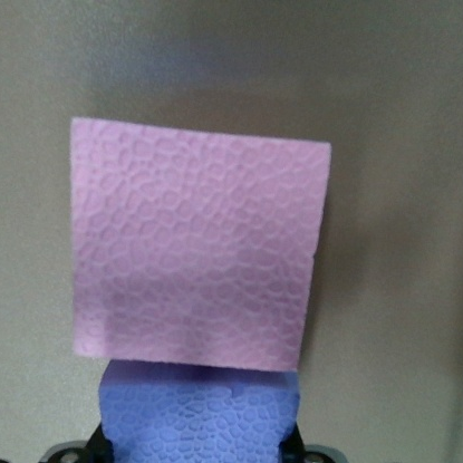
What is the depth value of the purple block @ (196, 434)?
approximately 0.123 m

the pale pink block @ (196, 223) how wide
approximately 0.058 m

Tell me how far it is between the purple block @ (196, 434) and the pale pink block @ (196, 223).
approximately 0.061 m

